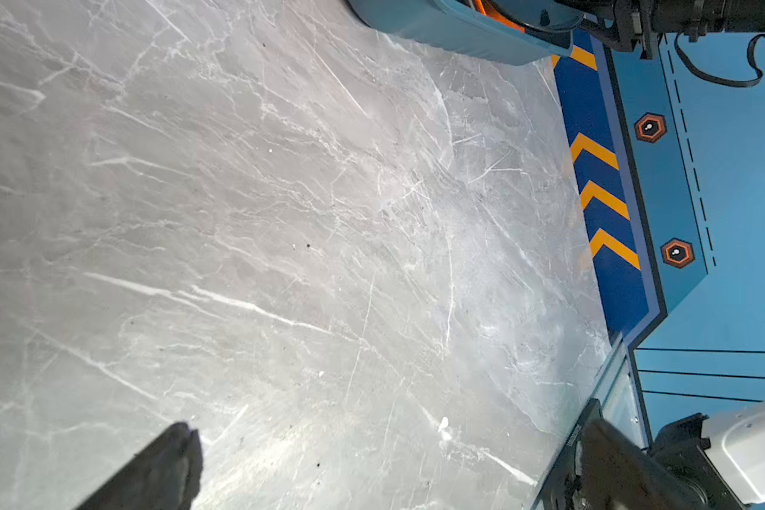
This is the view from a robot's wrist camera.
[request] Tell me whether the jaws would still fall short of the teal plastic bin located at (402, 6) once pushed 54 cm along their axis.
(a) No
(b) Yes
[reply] (a) No
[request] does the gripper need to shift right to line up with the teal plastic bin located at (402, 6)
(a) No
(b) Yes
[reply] (b) Yes
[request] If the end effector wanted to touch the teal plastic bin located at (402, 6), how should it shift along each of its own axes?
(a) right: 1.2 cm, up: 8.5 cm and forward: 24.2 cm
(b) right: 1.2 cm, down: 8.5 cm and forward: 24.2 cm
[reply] (a) right: 1.2 cm, up: 8.5 cm and forward: 24.2 cm
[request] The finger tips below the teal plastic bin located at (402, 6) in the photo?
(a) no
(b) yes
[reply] (b) yes
